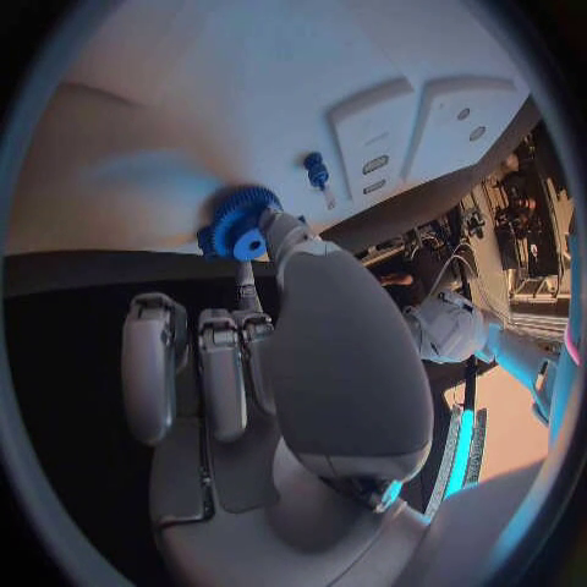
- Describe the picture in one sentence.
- A grey robotic hand holds a blue gear near a pale surface, with another small blue part nearby and a cluttered room in the background.
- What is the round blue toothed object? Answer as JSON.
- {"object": "gear"}
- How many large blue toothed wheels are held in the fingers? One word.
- One
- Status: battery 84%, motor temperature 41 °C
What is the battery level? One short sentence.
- The battery level is 84%.
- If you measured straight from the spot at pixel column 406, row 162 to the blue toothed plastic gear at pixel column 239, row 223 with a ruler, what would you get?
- I'd say 16.5 centimetres.
